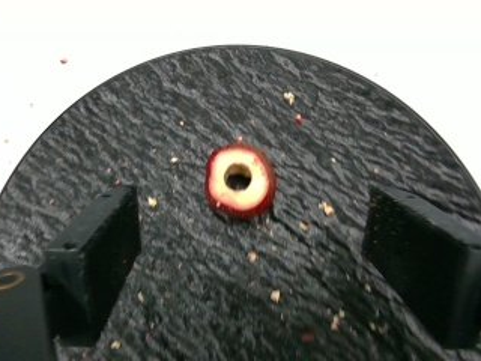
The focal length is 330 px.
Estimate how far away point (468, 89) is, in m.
0.154
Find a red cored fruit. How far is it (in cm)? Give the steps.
Location: (241, 184)
Opposite edges: (237, 216), (243, 144)
Apparent span = √((243 − 237)² + (216 − 144)²) = 72 px
Physical span ≈ 2.9 cm
Distance from the camera = focal length × physical span / apparent span = 330 × 2.9 / 72 = 13.3 cm
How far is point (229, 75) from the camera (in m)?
0.151
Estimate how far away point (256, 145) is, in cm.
14.8
